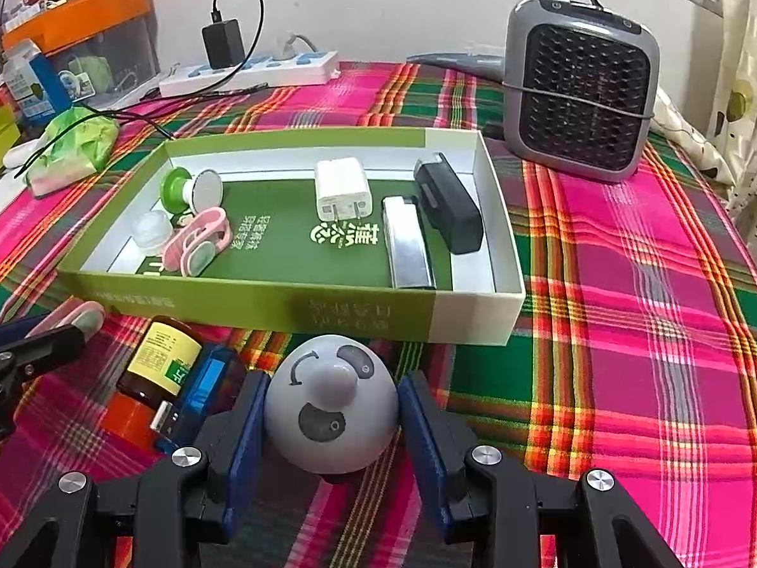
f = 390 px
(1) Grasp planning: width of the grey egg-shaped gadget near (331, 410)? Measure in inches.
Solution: 1.6 inches
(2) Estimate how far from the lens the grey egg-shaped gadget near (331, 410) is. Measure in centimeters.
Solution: 10.2 centimeters
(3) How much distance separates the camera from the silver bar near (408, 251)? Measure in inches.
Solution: 7.8 inches
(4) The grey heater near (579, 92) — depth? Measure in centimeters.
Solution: 20.3 centimeters
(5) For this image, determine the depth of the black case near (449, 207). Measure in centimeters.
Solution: 19.5 centimeters
